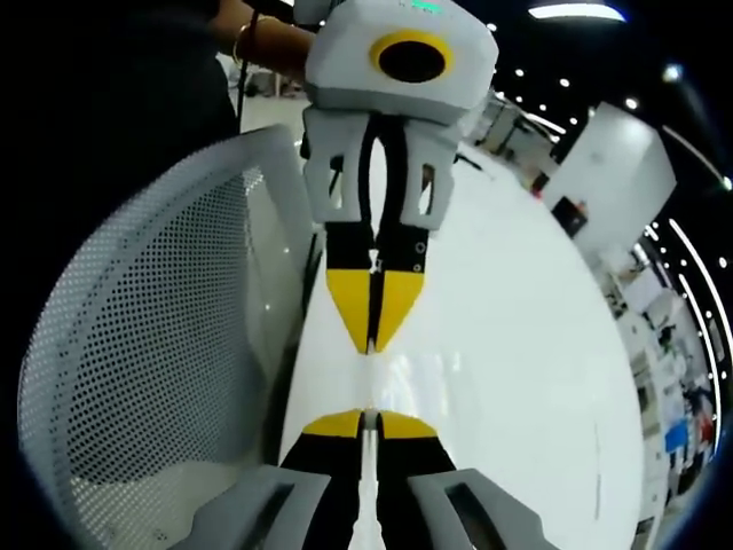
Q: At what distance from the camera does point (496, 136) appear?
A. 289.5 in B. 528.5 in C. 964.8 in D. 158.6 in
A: D. 158.6 in
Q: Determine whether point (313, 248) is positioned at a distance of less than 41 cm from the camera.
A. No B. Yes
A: B. Yes
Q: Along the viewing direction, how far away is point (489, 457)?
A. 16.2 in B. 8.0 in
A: B. 8.0 in
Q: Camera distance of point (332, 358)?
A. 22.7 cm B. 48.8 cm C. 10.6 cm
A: A. 22.7 cm
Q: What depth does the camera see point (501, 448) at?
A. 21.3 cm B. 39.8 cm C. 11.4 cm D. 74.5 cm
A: A. 21.3 cm
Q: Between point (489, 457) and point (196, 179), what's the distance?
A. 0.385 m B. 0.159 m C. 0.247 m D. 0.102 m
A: A. 0.385 m
